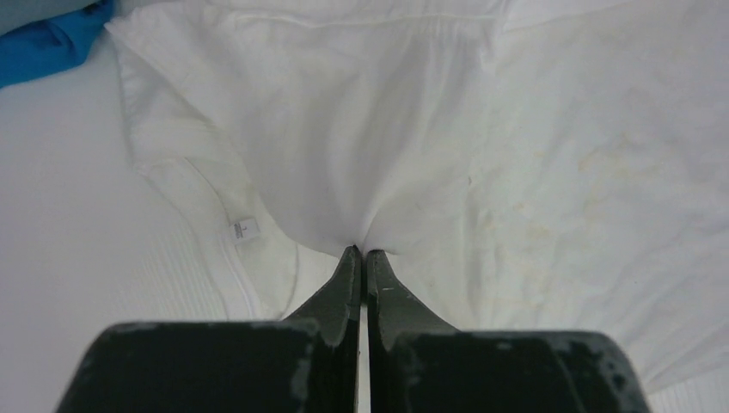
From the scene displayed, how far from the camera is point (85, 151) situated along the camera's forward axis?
0.800 feet

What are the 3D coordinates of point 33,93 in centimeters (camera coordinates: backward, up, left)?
(-23.6, 7.4, 21.6)

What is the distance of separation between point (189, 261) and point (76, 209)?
3.20 inches

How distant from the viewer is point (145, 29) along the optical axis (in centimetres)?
22.3

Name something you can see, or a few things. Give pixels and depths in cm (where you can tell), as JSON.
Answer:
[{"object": "white cloth", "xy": [361, 171]}, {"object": "bright blue shirt", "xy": [48, 48], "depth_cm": 21.4}, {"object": "collar label", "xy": [245, 228], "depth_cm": 25.8}]

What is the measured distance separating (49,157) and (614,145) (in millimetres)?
388

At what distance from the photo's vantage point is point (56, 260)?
253mm

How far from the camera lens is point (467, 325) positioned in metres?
0.280

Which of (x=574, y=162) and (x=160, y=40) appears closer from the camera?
(x=160, y=40)

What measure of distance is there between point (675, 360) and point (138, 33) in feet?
1.487

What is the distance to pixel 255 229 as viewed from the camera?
0.259 meters

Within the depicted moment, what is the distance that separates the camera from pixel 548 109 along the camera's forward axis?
26.0cm

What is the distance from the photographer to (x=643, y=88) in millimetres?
262

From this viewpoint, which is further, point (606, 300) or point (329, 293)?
point (606, 300)

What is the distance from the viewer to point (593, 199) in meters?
0.271

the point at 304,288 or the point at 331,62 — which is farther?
the point at 304,288

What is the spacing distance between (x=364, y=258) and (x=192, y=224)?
0.176 metres

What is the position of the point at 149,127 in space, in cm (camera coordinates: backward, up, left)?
(-24.4, 5.3, 14.7)
